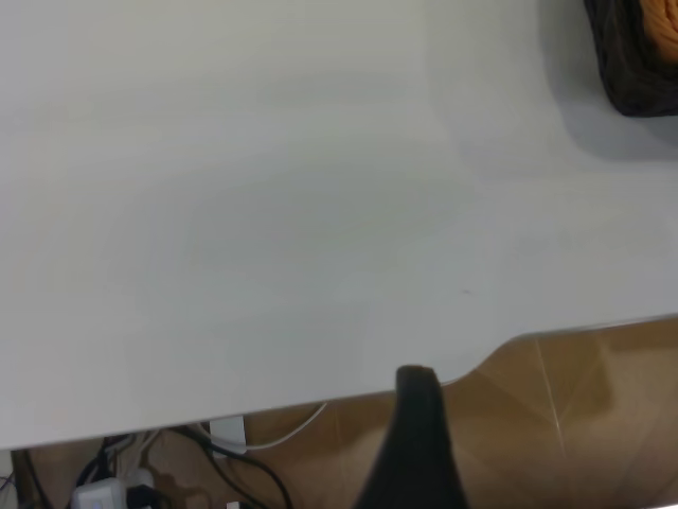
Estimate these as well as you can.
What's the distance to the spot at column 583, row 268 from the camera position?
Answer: It's 476mm away.
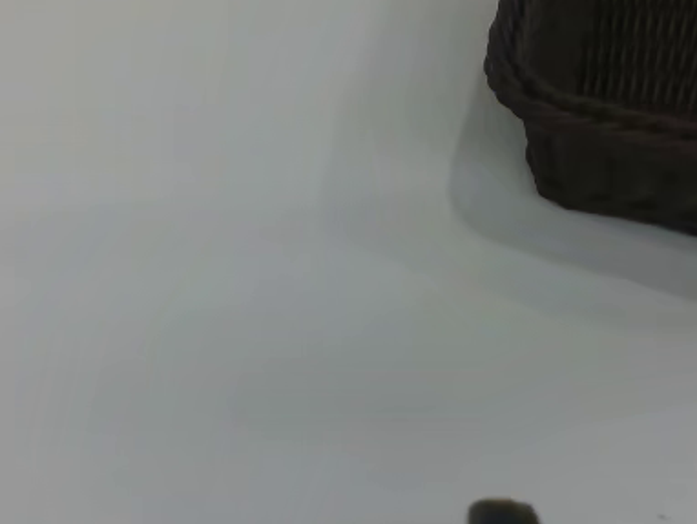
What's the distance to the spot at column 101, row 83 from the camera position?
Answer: It's 598mm away.
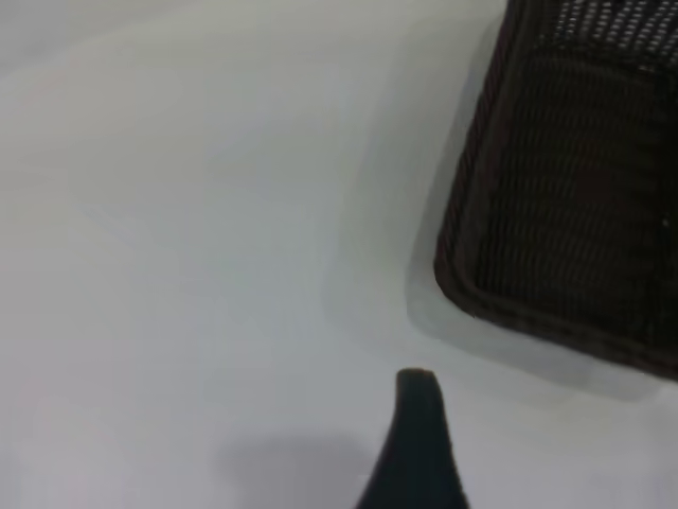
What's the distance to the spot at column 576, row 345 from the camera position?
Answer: It's 388mm away.
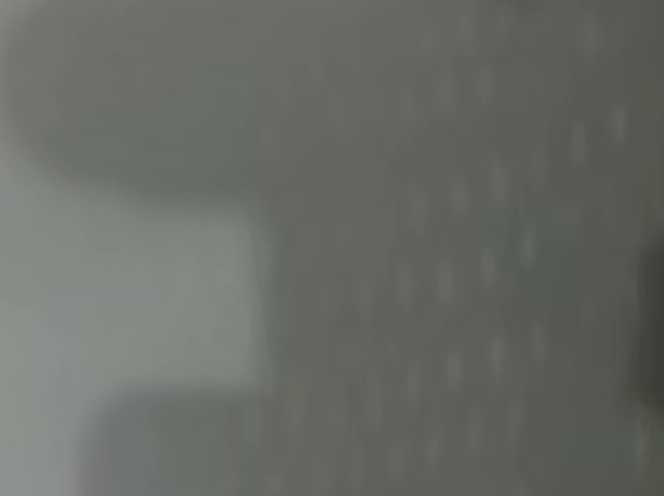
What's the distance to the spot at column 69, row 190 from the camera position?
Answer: It's 205mm away.
